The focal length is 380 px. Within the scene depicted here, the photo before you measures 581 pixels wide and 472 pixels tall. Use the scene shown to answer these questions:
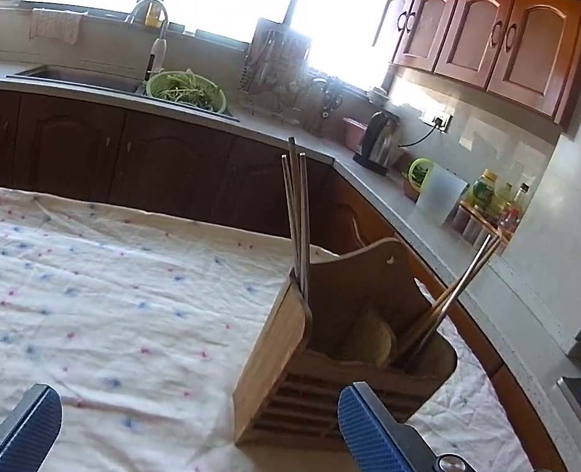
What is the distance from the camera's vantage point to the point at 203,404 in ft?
0.99

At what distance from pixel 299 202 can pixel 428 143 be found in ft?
5.37

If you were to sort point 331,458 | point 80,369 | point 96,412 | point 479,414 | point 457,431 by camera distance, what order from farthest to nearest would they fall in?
point 479,414
point 457,431
point 331,458
point 80,369
point 96,412

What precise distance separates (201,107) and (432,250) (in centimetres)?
94.1

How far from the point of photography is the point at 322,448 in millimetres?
311

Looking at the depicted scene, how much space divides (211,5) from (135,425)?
184.7 centimetres

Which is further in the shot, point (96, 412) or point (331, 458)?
point (331, 458)

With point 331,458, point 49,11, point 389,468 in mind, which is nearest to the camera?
point 389,468

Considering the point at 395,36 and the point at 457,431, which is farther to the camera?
the point at 395,36

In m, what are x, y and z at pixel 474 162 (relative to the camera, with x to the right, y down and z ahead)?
(0.765, -0.309, 1.419)

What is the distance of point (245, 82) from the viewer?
1.49 m

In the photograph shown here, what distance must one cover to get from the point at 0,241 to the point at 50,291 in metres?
0.11

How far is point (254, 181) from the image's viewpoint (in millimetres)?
1304

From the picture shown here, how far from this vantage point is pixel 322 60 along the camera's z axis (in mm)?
1870

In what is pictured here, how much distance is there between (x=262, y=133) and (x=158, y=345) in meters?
1.00

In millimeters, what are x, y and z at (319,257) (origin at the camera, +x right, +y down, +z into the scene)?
(46, 33, 608)

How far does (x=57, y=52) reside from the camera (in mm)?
1299

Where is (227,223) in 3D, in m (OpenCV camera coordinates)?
(-0.223, -0.046, 1.356)

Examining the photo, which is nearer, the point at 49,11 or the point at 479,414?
the point at 479,414

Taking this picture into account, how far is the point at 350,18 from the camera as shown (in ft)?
5.94

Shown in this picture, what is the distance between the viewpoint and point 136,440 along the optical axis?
240 millimetres

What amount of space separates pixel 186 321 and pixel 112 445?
17.0 centimetres

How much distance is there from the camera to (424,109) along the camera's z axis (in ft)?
5.79
